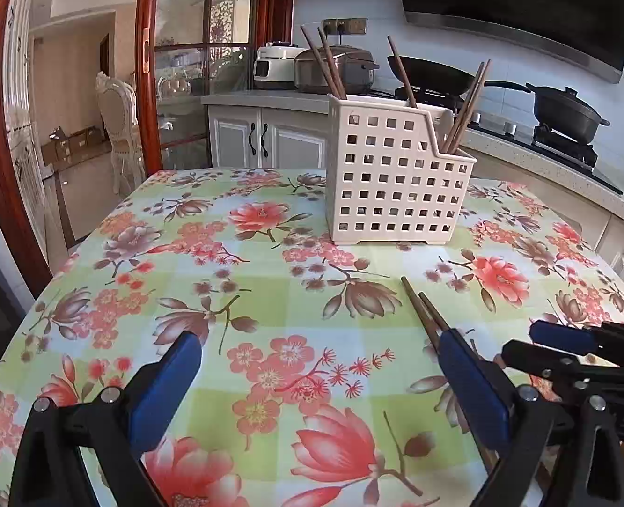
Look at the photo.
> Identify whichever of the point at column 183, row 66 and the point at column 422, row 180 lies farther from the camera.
the point at column 183, row 66
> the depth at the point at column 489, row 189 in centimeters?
around 49.2 centimetres
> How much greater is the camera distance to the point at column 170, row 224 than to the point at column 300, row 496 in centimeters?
around 21.9 centimetres
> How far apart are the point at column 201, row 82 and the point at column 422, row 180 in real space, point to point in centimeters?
around 142.8 centimetres
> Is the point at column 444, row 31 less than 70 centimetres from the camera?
no
